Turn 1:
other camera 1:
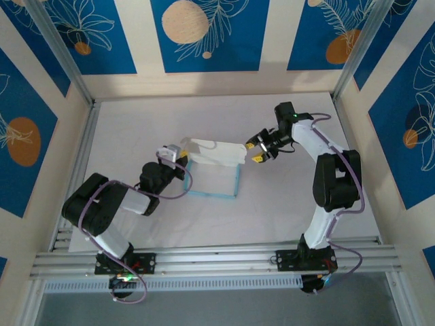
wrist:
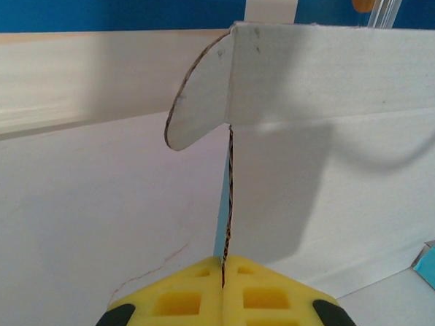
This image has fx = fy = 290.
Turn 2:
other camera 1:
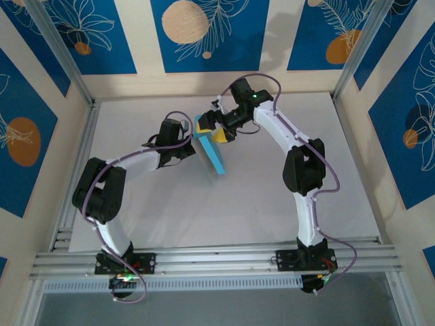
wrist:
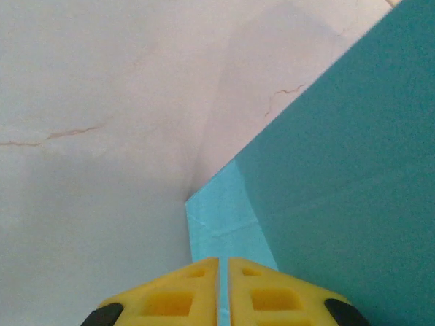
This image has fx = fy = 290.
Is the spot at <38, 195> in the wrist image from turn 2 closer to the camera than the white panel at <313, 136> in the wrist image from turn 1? No.
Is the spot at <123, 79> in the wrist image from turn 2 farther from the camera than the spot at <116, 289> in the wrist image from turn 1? No.
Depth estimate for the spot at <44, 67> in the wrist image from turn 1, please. 15.4 inches.
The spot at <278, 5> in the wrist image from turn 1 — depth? 21.2 inches.
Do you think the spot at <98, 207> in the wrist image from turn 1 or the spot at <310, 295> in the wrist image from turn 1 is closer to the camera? The spot at <310, 295> in the wrist image from turn 1.
